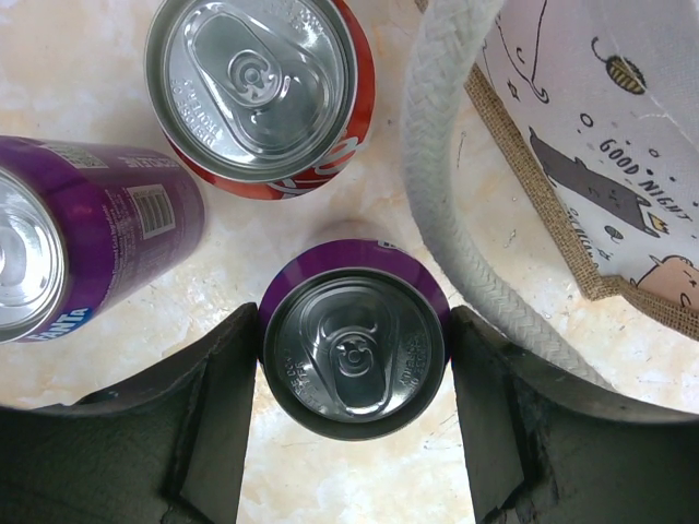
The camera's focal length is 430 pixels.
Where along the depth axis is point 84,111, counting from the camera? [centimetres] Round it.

around 22 centimetres

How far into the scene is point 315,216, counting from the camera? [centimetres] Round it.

around 23 centimetres

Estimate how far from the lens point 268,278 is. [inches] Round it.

around 9 inches

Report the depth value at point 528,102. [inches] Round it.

around 6 inches

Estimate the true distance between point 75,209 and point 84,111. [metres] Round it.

around 0.13 metres

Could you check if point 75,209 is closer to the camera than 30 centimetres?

yes

